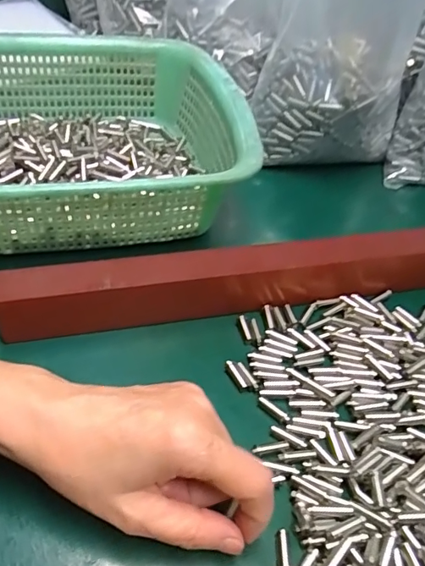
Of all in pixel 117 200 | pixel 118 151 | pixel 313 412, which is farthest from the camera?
pixel 118 151

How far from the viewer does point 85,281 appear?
0.939ft

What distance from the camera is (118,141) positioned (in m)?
0.405

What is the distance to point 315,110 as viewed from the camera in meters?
0.442

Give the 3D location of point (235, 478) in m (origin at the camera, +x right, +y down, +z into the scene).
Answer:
(0.009, 0.080, 0.191)

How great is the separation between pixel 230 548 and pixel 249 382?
10.6 centimetres

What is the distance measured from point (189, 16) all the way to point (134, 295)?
1.069 feet

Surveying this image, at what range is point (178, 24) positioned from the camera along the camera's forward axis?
18.92 inches

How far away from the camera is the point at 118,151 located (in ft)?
1.312

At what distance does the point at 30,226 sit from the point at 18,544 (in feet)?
0.649

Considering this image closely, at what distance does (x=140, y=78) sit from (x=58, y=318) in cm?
27.8

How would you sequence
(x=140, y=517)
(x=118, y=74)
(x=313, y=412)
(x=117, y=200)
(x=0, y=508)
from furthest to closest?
1. (x=118, y=74)
2. (x=117, y=200)
3. (x=313, y=412)
4. (x=0, y=508)
5. (x=140, y=517)

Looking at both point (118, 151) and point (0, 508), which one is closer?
point (0, 508)

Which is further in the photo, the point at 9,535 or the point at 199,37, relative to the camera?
the point at 199,37

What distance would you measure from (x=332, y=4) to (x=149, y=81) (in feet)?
0.560

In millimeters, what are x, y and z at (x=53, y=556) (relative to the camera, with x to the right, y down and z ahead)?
(-74, 127, 209)

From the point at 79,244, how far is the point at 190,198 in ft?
0.280

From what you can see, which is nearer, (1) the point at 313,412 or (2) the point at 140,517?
(2) the point at 140,517

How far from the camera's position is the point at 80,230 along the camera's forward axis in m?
0.340

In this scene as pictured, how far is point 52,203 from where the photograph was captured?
12.29 inches

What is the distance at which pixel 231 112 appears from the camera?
398 mm

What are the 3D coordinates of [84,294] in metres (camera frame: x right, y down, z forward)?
(-0.077, 0.008, 0.286)

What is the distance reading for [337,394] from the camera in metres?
0.293
